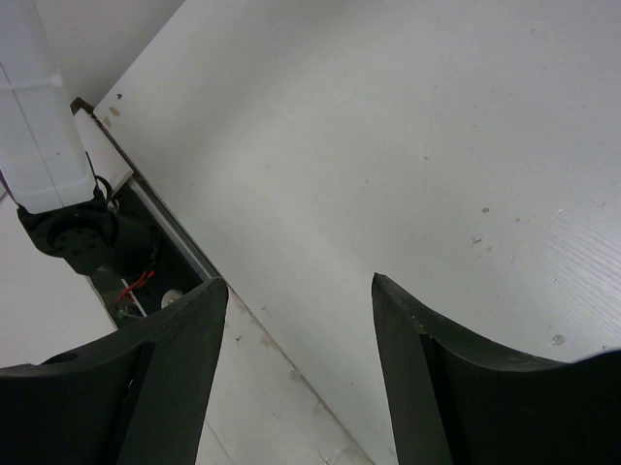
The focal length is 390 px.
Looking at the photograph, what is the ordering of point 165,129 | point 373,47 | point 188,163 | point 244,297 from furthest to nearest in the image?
point 165,129, point 188,163, point 373,47, point 244,297

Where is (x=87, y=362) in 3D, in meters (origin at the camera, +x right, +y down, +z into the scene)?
(-0.041, 0.023, 0.069)

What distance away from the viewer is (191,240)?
1.414 ft

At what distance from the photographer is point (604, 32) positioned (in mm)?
313

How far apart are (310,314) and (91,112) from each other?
48.6cm

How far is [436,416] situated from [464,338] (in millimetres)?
19

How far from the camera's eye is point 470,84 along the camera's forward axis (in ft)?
1.136

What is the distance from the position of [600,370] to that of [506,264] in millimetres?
284

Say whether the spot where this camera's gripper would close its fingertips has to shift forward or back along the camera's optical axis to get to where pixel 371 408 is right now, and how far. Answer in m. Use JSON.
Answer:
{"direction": "forward", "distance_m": 0.151}

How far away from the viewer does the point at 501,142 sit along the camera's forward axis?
12.61 inches

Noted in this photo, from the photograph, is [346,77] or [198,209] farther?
[198,209]

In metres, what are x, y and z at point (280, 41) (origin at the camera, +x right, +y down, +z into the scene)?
(-0.038, -0.234, 0.459)

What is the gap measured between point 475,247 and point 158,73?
0.481m

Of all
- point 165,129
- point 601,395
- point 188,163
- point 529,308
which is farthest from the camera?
point 165,129

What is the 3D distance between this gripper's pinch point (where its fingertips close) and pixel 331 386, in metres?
0.199

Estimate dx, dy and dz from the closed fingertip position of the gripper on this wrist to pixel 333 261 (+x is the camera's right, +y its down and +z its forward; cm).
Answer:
(2.4, 0.4, 20.0)

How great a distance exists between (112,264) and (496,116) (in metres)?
0.392

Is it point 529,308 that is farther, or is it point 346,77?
point 346,77

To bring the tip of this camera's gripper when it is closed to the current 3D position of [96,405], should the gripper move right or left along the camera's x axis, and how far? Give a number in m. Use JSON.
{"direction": "left", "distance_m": 0.029}

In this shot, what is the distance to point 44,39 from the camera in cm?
23.3

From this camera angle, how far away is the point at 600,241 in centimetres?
27.2

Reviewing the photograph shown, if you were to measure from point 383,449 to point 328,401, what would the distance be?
55 mm

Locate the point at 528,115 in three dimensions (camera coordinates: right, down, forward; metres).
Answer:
(0.181, -0.100, 0.318)

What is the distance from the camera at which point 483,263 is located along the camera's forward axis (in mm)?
299

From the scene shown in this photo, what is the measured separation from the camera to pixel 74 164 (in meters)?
0.292

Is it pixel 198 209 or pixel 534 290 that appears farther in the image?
pixel 198 209

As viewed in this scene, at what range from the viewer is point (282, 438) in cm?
31.8
